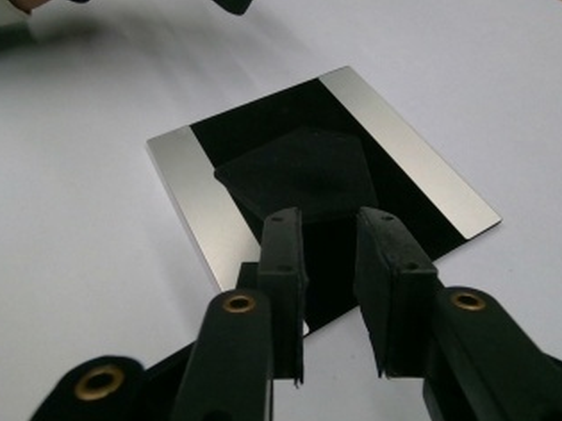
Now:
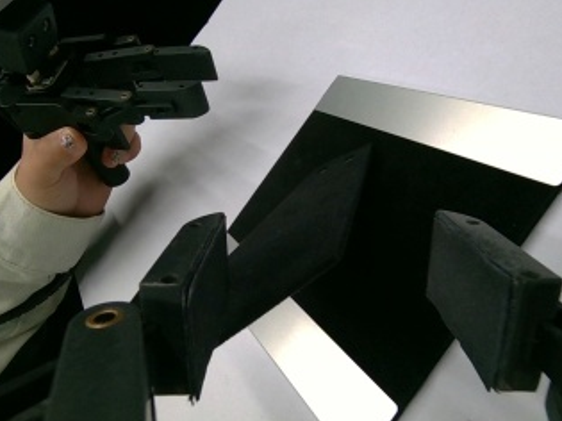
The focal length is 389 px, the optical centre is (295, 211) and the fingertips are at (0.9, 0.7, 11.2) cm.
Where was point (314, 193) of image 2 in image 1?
[318, 150]
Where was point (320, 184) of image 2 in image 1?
[319, 144]
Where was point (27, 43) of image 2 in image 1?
out of view
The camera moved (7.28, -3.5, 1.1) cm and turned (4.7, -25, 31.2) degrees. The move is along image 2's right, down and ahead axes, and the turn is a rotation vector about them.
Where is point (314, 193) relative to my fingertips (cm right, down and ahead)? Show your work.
Match in image 1: (318, 150)
Lens distortion: small
Without the rotation = (318, 150) rotated by (-4.7, 25, -31.2) degrees = (462, 124)
Parallax in x = 462 - 314 = 148 px
Pixels from centre = 462 - 295 = 167 px
Depth = (focal length × move right - pixels from centre × move ahead) / parallax = (389 × 7.28 - 167 × 1.1) / 148 = (2831.92 - 183.7) / 148 = 2648.22 / 148 = 17.9 cm
Right of the camera = (x - centre x) × depth / focal length = (314 - 295) × 17.9 / 389 = 0.9 cm
Down from the camera = (y - centre y) × depth / focal length = (193 - 211) × 17.9 / 389 = -0.8 cm
Offset = (right, down, depth) - fingertips = (0.9, -0.8, 17.9) - (0.9, 0.7, 11.2) = (0.0, -1.5, 6.7) cm
Between the fingers? no
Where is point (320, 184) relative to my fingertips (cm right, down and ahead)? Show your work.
Match in image 1: (319, 144)
Lens distortion: small
Without the rotation = (319, 144) rotated by (-4.7, 25, -31.2) degrees = (459, 118)
Parallax in x = 459 - 320 = 139 px
Pixels from centre = 459 - 295 = 164 px
Depth = (focal length × move right - pixels from centre × move ahead) / parallax = (389 × 7.28 - 164 × 1.1) / 139 = (2831.92 - 180.4) / 139 = 2651.52 / 139 = 19.1 cm
Right of the camera = (x - centre x) × depth / focal length = (320 - 295) × 19.1 / 389 = 1.2 cm
Down from the camera = (y - centre y) × depth / focal length = (184 - 211) × 19.1 / 389 = -1.3 cm
Offset = (right, down, depth) - fingertips = (1.2, -1.3, 19.1) - (0.9, 0.7, 11.2) = (0.3, -2.0, 7.9) cm
Between the fingers? no
